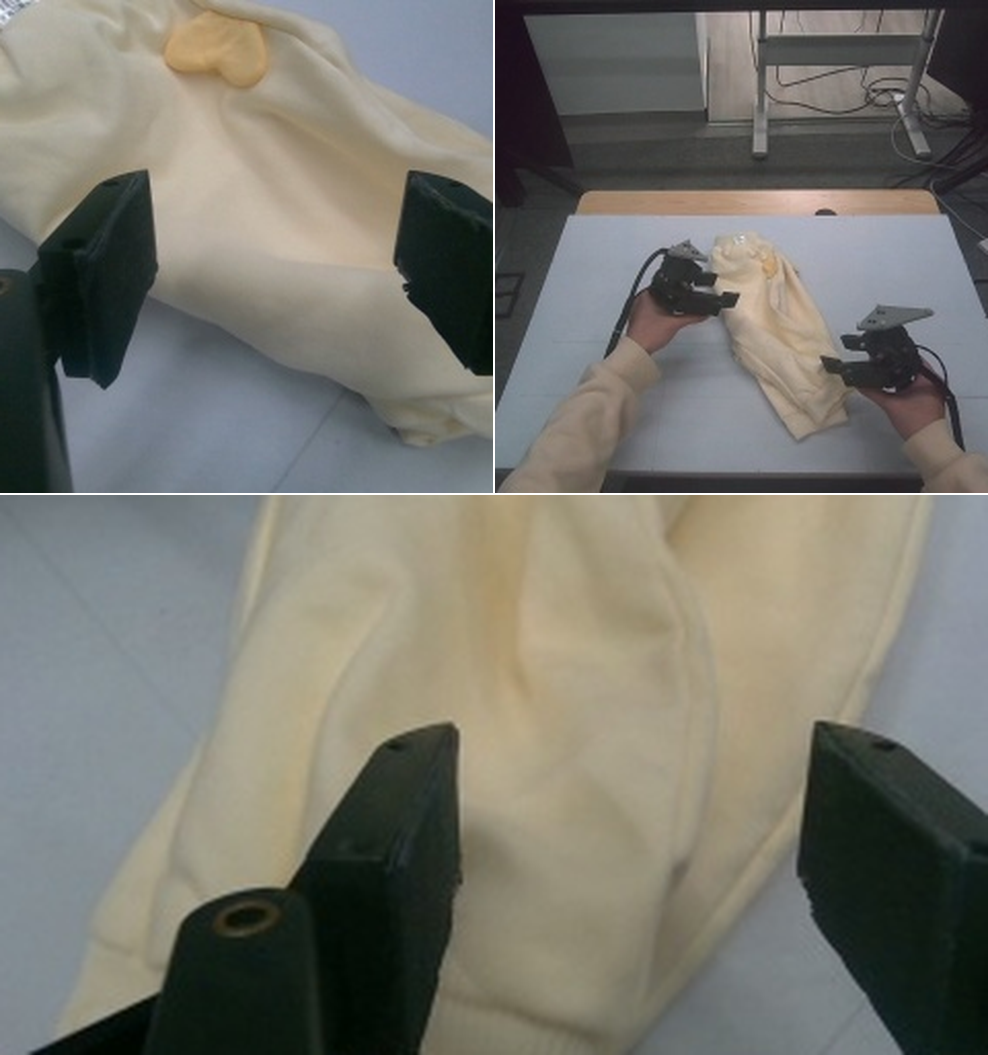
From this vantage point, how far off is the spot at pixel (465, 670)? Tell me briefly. Roughly 0.153 m from the viewpoint.
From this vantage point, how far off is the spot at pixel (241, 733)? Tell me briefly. Roughly 0.141 m from the viewpoint.
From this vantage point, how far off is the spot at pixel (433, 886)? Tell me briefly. Roughly 0.088 m from the viewpoint.
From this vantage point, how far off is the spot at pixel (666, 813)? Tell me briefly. Roughly 0.123 m from the viewpoint.
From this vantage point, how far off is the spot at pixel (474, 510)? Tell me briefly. Roughly 0.165 m from the viewpoint.
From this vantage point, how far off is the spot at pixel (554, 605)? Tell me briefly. Roughly 0.154 m from the viewpoint.
